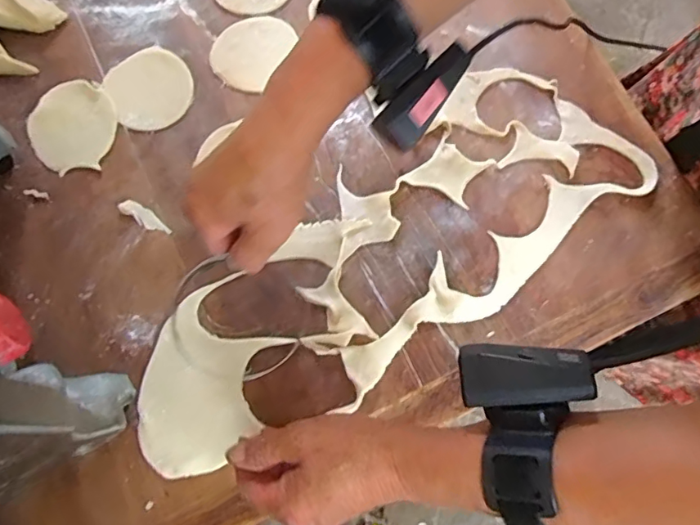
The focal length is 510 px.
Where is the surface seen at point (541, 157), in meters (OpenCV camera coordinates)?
(0.178, -0.098, 0.471)

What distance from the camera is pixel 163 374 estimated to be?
411 millimetres

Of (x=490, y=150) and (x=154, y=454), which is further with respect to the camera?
(x=490, y=150)

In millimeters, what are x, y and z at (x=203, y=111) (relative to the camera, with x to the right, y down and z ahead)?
(-137, -141, 474)

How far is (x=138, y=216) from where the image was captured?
443 mm

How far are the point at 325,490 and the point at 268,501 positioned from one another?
0.042 meters

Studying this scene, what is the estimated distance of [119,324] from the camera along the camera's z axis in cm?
42.1

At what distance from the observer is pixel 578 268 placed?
1.470 ft

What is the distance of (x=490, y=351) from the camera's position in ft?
0.939

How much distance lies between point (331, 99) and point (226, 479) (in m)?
0.296

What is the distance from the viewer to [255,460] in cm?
32.5

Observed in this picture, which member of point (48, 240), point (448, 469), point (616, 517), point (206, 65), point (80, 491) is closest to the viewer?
point (616, 517)

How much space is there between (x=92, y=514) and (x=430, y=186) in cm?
38.2

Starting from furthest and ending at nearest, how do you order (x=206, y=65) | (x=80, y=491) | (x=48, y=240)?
(x=206, y=65) > (x=48, y=240) > (x=80, y=491)

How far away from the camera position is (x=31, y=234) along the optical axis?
1.450 ft

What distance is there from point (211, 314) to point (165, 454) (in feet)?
0.371

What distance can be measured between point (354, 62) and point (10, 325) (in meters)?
0.205

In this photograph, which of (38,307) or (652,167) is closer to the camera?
(38,307)

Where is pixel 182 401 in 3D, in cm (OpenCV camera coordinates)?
(-13.4, 11.2, 40.6)

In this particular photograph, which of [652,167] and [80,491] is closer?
[80,491]

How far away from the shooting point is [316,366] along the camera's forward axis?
421 millimetres

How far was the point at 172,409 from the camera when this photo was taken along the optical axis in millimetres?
404

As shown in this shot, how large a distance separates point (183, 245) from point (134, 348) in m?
0.094
